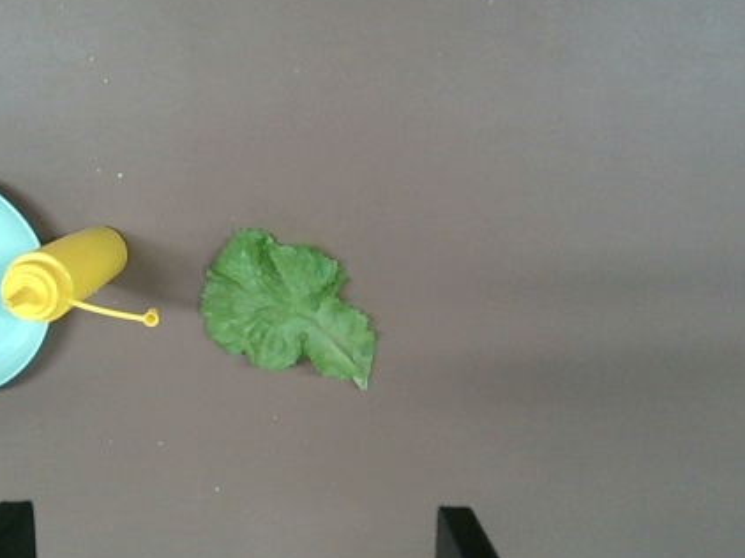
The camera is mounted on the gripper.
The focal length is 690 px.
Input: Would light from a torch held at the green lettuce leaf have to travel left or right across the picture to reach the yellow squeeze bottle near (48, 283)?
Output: Left.
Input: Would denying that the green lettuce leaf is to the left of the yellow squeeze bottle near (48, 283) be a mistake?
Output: No.
